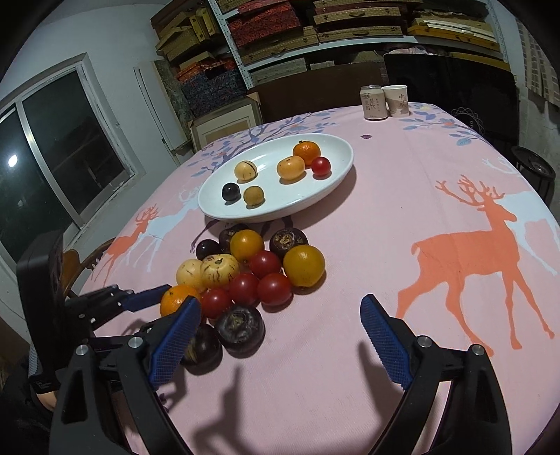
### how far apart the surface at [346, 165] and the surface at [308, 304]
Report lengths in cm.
I'd say 20 centimetres.

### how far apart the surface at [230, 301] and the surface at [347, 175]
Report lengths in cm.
I'd say 24 centimetres.

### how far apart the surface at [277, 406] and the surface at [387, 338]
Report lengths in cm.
I'd say 10 centimetres.

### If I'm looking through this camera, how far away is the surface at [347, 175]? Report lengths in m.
It's about 0.31 metres away.

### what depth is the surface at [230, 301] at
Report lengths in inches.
The depth is 7 inches.

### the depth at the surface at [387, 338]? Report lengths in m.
Estimated at 0.08 metres.

